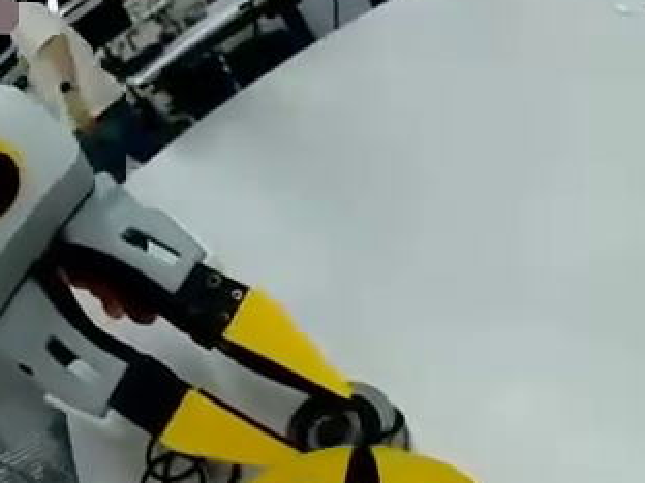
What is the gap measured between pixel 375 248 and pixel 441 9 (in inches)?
16.79

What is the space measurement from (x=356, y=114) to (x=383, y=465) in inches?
12.04

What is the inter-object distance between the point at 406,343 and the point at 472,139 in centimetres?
14.4

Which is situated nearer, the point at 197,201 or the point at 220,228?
the point at 220,228

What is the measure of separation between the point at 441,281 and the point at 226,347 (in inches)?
3.90

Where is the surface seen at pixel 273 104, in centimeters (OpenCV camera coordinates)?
(-5.7, -15.6, 48.3)

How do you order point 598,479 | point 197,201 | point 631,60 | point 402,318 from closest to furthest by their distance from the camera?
1. point 598,479
2. point 402,318
3. point 631,60
4. point 197,201

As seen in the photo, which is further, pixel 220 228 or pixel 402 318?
pixel 220 228

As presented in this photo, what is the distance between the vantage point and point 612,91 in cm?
22.3

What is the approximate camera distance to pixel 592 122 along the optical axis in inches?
8.41

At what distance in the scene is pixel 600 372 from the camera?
4.96 inches

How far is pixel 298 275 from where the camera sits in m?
0.239

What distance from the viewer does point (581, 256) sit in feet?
0.530

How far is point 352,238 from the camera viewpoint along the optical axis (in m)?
0.240

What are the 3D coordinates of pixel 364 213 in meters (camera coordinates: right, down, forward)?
(0.024, -0.016, 0.251)

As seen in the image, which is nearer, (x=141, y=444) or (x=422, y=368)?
(x=422, y=368)

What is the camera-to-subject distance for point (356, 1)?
1.744m

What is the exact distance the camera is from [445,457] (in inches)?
5.30

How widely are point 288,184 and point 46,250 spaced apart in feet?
0.662

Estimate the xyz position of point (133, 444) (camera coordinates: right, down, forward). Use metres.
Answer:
(-0.103, 0.109, 0.202)

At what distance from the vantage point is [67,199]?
134 mm

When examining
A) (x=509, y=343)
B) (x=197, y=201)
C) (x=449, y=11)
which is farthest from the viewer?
(x=449, y=11)

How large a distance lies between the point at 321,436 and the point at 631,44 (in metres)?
0.342
